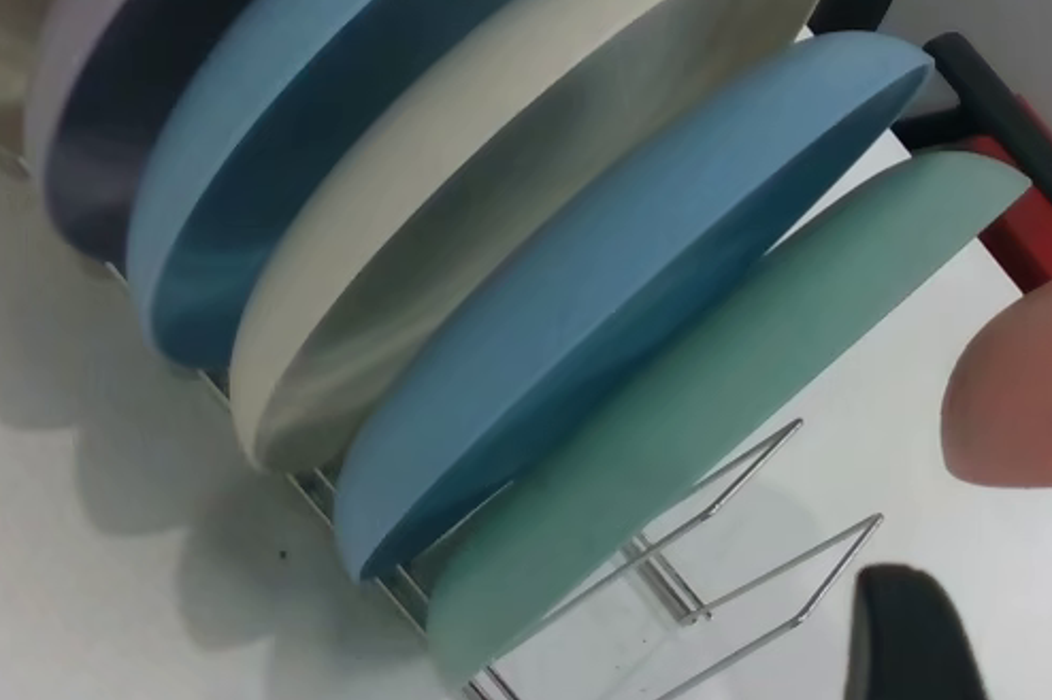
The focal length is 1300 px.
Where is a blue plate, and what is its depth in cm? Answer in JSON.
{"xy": [665, 235], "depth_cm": 26.5}
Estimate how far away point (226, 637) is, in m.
0.358
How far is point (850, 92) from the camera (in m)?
0.292
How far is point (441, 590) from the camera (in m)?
0.324
